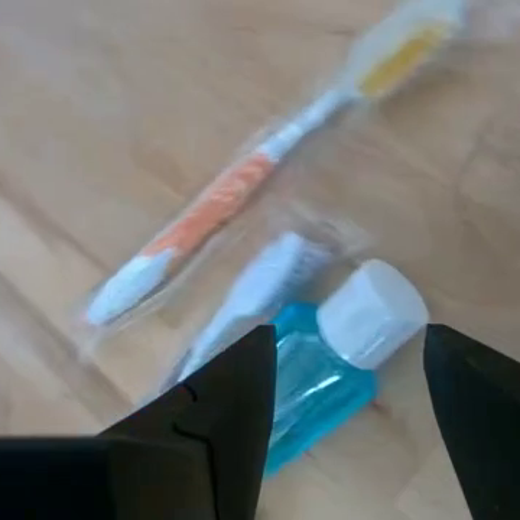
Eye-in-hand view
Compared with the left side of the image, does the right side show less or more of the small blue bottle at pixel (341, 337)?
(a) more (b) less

(a) more

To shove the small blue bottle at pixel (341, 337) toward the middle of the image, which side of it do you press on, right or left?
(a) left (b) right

(b) right

